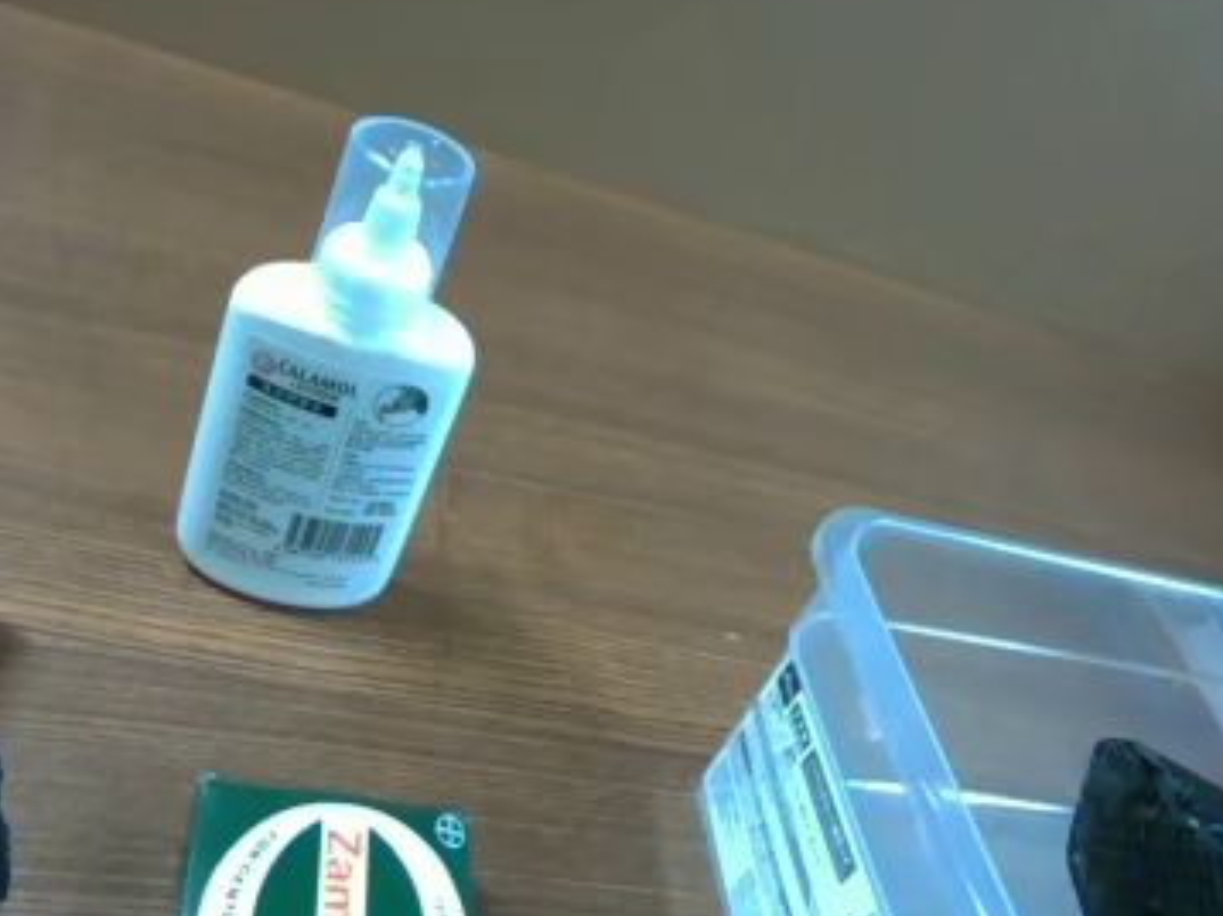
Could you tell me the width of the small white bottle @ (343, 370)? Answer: 6 centimetres
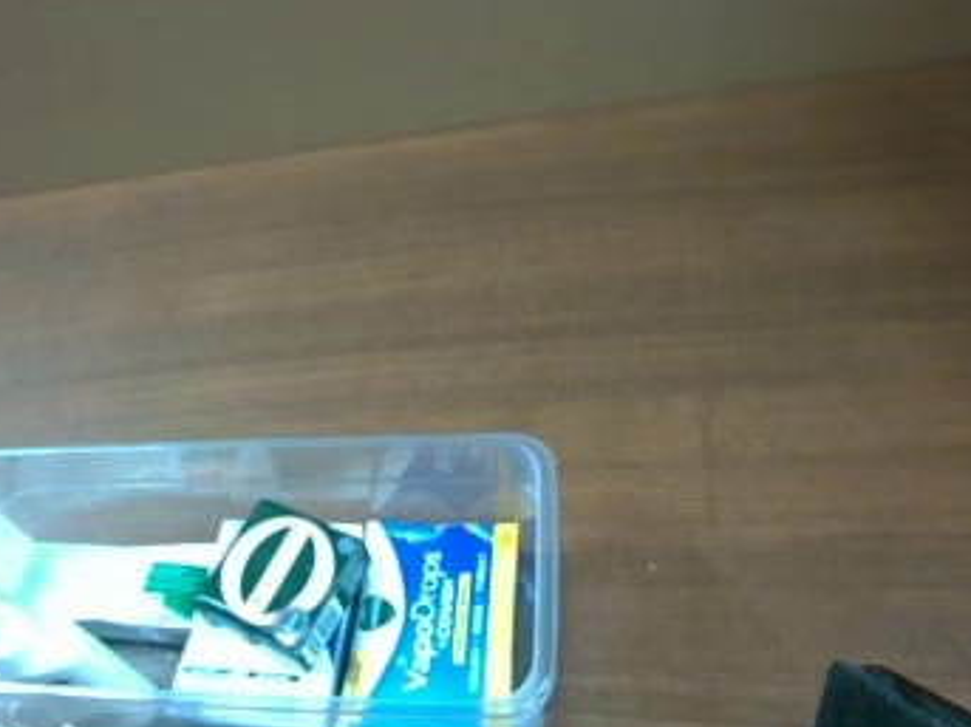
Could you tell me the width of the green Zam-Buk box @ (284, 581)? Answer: 7 centimetres
